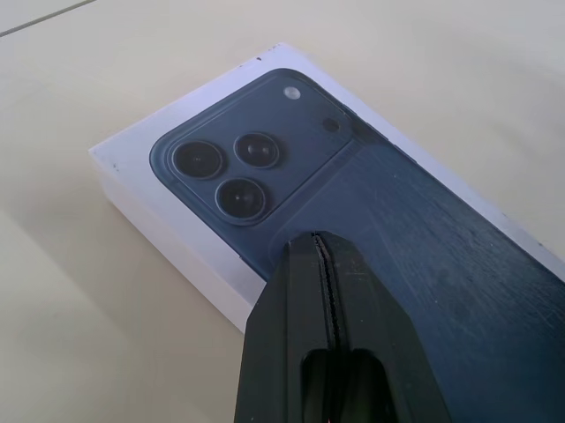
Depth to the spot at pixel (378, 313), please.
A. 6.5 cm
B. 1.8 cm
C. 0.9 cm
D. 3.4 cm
A
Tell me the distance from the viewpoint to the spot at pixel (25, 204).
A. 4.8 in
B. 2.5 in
A
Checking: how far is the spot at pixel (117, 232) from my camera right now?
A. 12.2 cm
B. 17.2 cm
A
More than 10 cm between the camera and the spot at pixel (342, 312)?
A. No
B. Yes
A
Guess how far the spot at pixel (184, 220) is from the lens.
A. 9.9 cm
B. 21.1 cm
A
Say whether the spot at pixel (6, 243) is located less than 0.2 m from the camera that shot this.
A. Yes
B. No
A
